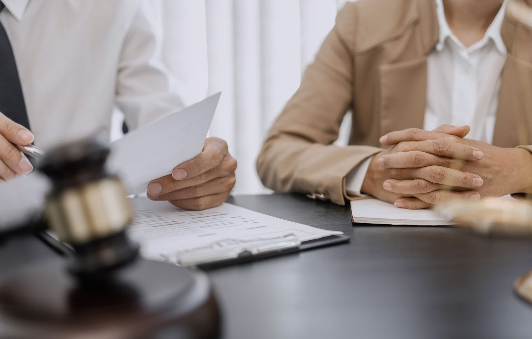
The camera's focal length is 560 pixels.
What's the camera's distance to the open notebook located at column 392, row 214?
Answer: 0.698 m
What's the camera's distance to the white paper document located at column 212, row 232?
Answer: 0.597 m
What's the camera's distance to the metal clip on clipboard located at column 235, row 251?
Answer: 0.519 m
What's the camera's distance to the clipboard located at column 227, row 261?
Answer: 0.513 m
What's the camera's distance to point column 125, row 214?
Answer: 0.417 m
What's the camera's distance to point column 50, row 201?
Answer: 0.405 m
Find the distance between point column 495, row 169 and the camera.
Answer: 0.752 m
